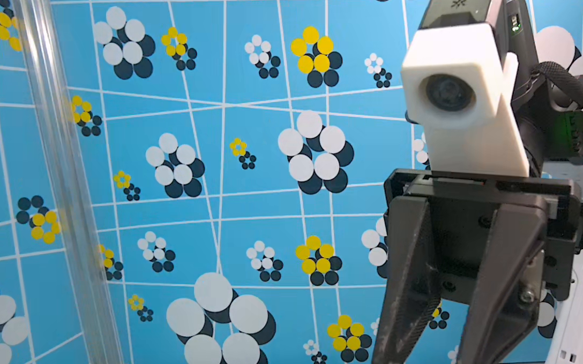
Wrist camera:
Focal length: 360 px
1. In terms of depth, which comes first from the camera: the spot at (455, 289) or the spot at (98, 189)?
That's the spot at (455, 289).
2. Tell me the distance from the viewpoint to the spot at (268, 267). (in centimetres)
Around 72.8 cm.
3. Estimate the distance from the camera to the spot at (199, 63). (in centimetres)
It's 70.8 cm away.
